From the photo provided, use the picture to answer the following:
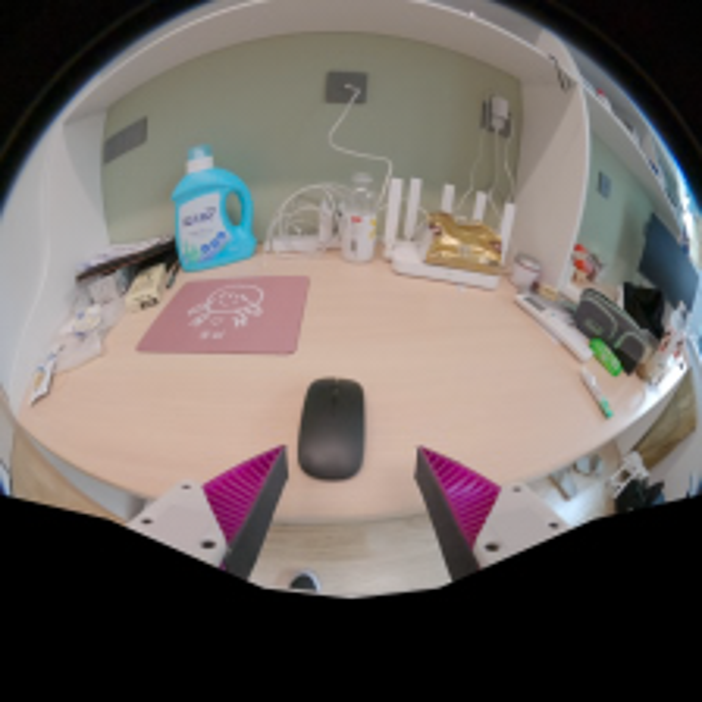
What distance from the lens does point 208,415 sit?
10.04 inches

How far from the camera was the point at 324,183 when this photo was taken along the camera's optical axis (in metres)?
0.541

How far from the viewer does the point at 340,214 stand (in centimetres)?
55.6

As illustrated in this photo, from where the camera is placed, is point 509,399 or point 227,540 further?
point 509,399

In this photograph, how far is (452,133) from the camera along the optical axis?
457mm

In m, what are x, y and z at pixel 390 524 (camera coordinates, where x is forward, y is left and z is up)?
(0.819, -0.137, -0.617)

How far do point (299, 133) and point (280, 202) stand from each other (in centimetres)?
17.7

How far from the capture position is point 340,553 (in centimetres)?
73.6

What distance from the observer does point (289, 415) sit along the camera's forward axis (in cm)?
26.6

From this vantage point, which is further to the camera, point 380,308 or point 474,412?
point 380,308

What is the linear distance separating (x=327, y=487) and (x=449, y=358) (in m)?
0.223

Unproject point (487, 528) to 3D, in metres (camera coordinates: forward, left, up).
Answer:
(0.071, -0.047, -0.062)

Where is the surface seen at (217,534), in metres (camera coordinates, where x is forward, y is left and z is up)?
(0.066, 0.044, -0.061)

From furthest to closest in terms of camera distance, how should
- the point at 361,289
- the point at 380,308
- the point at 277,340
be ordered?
the point at 361,289
the point at 380,308
the point at 277,340

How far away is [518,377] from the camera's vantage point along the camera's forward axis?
317mm

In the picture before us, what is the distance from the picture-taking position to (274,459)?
0.134 meters

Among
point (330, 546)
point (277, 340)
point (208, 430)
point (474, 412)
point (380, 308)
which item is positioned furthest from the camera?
point (330, 546)

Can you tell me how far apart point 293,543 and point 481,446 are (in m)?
0.830

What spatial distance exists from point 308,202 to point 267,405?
1.633 feet

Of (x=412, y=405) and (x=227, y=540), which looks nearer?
(x=227, y=540)

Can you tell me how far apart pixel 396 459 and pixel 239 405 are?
0.167 meters

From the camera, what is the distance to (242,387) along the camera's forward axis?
0.289 metres

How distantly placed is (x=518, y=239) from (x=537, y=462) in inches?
23.43
